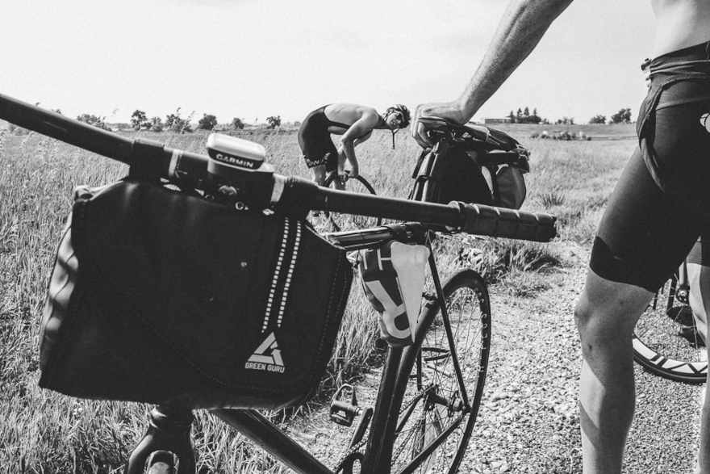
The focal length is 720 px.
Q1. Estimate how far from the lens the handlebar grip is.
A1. Approx. 75.0 cm

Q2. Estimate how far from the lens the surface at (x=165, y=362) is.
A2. Approx. 69.3 cm

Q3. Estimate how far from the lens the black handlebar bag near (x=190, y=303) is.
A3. Approx. 69.3 cm

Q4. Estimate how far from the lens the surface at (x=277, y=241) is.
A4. Approx. 70.3 cm

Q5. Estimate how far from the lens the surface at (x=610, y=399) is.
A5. Approx. 83.2 cm

